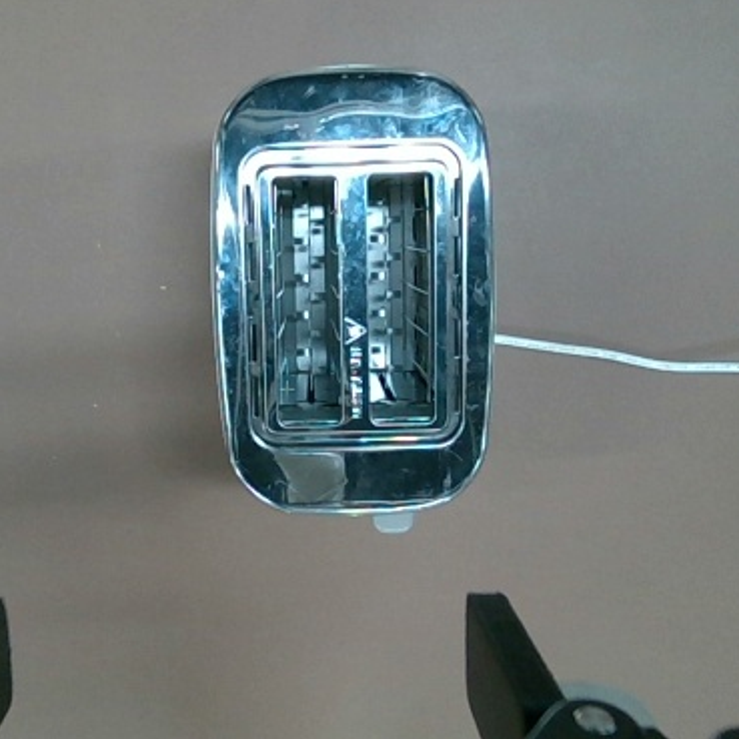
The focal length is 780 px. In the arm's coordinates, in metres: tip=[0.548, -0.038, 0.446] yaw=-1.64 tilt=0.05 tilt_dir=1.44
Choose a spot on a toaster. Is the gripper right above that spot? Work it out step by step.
Toaster: at (349, 315)
Spot straight below the gripper: (291, 374)
Error right in the picture ≈ 0.034 m
Error up in the picture ≈ 0.035 m
Picture right, in the arm's axes = (cos(yaw), sin(yaw)) = (cos(-1.64), sin(-1.64)) = (-0.069, -0.998)
Picture up, in the arm's axes = (-sin(yaw), cos(yaw)) = (0.998, -0.069)
Move = error right * picture right + error up * picture up = 0.034 * (-0.069, -0.998) + 0.035 * (0.998, -0.069) = (0.033, -0.036) m
Target = tip + move = (0.548, -0.038) + (0.033, -0.036) = (0.581, -0.074) m
Distance to move = sqrt(0.033^2 + (-0.036)^2) = 0.049 m
Lined up (within 0.02 m)? 0.049 >= 0.02, so no
